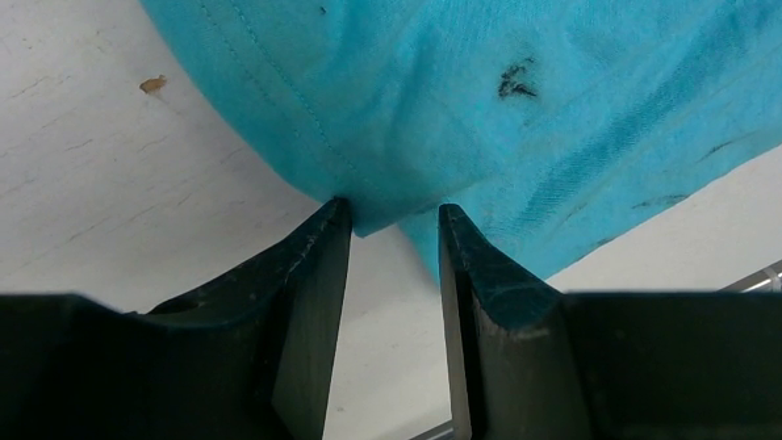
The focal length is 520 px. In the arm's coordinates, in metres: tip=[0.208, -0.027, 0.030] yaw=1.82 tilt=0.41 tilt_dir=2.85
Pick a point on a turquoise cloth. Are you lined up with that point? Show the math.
Turquoise cloth: at (539, 33)
Where the gripper would land: (387, 200)
Gap right in the image ≈ 0.039 m
Gap up in the image ≈ 0.051 m
Image right, in the arm's axes = (cos(yaw), sin(yaw)) = (cos(1.82), sin(1.82)) = (-0.247, 0.969)
Image up, in the arm's axes = (-sin(yaw), cos(yaw)) = (-0.969, -0.247)
Move = gap right × image right + gap up × image up = 0.039 × (-0.247, 0.969) + 0.051 × (-0.969, -0.247) = (-0.059, 0.025) m
New position = tip + move = (0.208, -0.027) + (-0.059, 0.025) = (0.149, -0.002) m
Distance to move = √((-0.059)² + 0.025²) = 0.064 m
Lined up (within 0.02 m)? 0.064 ≥ 0.02, so no
